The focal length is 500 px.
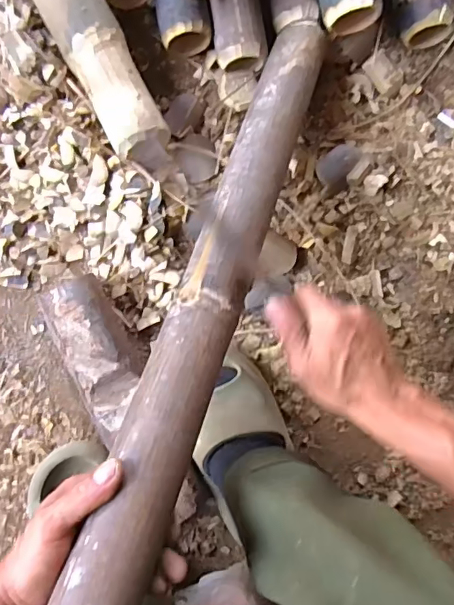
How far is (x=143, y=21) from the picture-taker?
1.890 ft

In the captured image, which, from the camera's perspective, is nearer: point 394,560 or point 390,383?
point 394,560

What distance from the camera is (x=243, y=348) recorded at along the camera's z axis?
579mm

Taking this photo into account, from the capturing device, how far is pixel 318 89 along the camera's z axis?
0.598m

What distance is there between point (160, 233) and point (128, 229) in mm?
36

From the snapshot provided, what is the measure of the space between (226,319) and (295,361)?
0.215ft

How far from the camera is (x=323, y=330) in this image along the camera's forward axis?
0.412m

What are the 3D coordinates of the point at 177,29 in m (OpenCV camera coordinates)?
(-0.055, -0.293, 0.531)

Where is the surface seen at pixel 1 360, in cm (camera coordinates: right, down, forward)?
(-25.3, 6.4, 54.3)

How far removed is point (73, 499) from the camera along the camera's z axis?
33.2cm

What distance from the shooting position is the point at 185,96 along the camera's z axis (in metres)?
0.575

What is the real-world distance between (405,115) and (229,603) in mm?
565

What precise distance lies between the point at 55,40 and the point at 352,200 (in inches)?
14.72

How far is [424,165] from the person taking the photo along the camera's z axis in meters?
0.612

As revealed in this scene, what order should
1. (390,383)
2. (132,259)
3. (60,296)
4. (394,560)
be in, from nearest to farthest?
(394,560)
(390,383)
(60,296)
(132,259)

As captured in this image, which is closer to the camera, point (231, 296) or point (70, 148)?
point (231, 296)

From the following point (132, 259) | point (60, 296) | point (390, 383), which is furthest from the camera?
point (132, 259)

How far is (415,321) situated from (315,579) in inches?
15.03

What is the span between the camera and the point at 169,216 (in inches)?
21.88

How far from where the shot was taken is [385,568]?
25.8 centimetres

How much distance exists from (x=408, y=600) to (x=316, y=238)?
16.24 inches

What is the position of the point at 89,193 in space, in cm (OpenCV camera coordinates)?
(-15.5, -12.1, 54.6)
